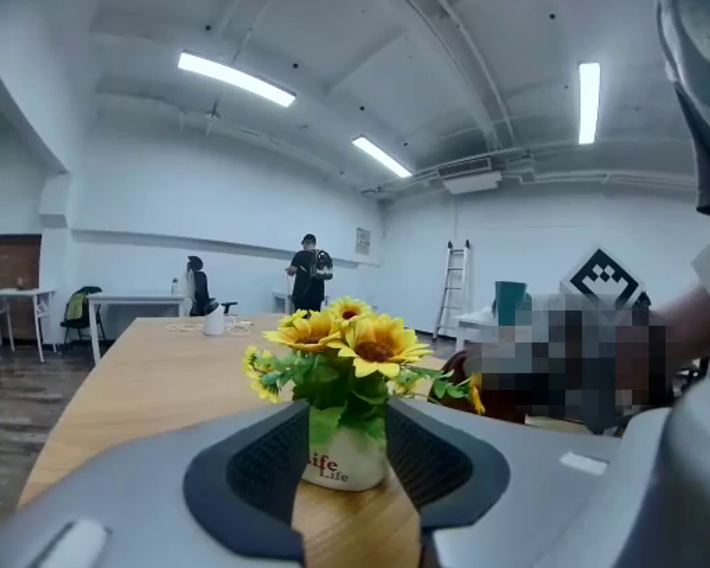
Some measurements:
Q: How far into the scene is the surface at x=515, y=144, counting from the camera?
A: 261 cm.
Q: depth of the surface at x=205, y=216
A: 252 cm.
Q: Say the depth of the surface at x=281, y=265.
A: 349 cm.
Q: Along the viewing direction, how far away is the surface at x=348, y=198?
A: 432 cm.
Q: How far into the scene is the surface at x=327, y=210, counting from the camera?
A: 399 cm.
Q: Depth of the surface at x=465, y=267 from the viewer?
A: 363 cm.
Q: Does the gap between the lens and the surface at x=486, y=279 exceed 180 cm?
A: Yes.
